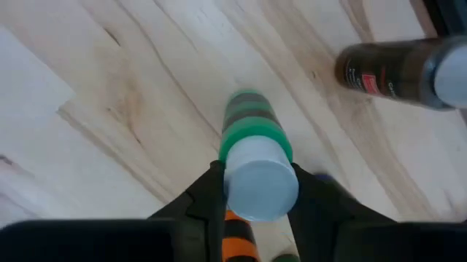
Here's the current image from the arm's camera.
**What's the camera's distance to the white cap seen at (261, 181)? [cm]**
About 8.2 centimeters.

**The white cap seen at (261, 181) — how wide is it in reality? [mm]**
About 25 millimeters.

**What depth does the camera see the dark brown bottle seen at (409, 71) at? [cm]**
About 11.2 centimeters.

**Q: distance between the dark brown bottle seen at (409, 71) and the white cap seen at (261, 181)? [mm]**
About 93 millimeters.

